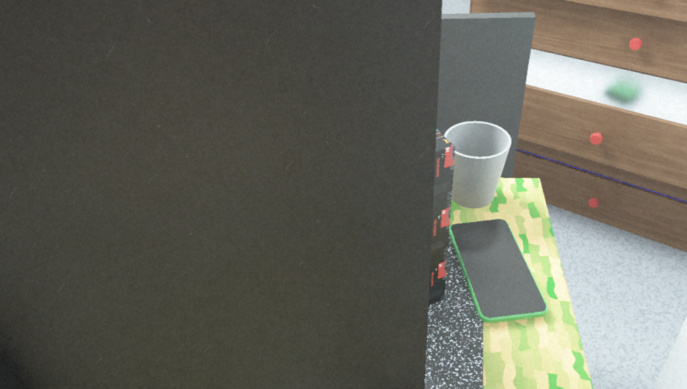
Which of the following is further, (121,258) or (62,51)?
(121,258)

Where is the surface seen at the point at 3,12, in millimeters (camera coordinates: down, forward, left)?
(-69, 228, 128)

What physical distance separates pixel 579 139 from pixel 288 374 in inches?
50.12

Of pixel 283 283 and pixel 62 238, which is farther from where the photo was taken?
pixel 283 283

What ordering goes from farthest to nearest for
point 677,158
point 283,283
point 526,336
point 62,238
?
point 677,158, point 526,336, point 283,283, point 62,238

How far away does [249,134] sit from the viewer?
27.1 cm

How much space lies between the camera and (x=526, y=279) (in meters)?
0.70

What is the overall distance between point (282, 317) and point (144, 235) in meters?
0.10

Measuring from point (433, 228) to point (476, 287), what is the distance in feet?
0.41

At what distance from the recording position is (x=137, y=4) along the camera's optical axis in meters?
0.23

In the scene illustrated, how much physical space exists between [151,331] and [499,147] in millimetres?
576

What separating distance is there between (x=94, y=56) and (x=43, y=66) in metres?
0.02

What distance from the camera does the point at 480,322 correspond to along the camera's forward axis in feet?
2.18

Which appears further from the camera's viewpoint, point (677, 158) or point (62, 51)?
point (677, 158)

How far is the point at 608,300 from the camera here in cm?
157.2

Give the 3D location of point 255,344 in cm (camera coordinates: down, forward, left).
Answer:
(9.0, 36.4, 5.3)

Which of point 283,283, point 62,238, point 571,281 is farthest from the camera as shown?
point 571,281

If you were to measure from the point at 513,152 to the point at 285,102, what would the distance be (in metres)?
0.92

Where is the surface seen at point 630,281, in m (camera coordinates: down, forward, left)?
(0.233, 1.616, -0.769)

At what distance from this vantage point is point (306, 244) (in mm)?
316

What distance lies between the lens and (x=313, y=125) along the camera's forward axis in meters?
0.27

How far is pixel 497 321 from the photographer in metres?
0.66

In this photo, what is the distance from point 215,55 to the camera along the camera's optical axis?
24.6 centimetres
